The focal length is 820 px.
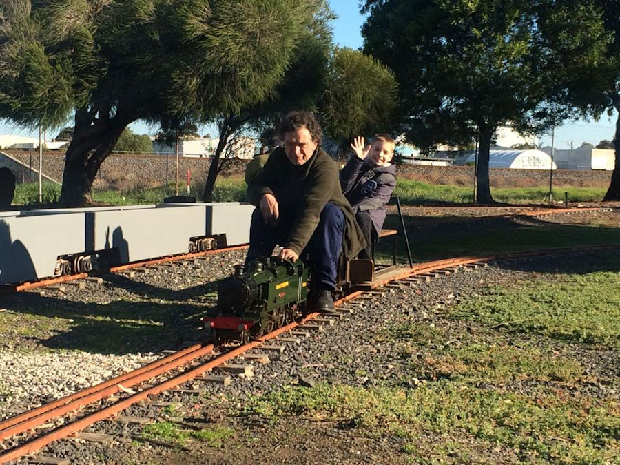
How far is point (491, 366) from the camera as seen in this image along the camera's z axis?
21.0ft

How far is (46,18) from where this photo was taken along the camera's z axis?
19156 mm

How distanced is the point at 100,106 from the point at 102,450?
1804 cm

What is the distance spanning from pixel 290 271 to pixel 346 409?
7.14 feet

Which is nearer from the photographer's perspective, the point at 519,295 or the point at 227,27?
the point at 519,295

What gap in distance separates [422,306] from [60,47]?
13.5m

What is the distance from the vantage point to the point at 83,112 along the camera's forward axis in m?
22.2

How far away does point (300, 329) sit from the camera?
7621mm

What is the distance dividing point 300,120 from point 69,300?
3.69m

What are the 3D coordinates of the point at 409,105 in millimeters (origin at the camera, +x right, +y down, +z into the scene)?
(3716, -4757, 30641)

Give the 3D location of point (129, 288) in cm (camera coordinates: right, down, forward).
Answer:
(-224, 70, 1016)

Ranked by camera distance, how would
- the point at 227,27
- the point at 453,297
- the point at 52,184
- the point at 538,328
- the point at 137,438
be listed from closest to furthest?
the point at 137,438
the point at 538,328
the point at 453,297
the point at 227,27
the point at 52,184

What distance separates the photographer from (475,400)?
5375 mm

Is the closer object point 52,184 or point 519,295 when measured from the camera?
point 519,295

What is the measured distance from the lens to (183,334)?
7629mm

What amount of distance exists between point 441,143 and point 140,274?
22246mm

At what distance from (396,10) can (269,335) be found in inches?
1035

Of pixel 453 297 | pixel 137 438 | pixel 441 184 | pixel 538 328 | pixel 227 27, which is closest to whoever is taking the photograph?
pixel 137 438

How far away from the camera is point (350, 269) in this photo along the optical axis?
8734 mm

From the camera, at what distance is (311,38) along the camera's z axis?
24.1 m

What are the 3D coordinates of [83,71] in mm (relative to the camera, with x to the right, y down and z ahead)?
(-5449, -3869, 19703)

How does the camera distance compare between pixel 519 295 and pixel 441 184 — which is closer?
pixel 519 295

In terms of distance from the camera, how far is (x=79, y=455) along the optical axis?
4.23m
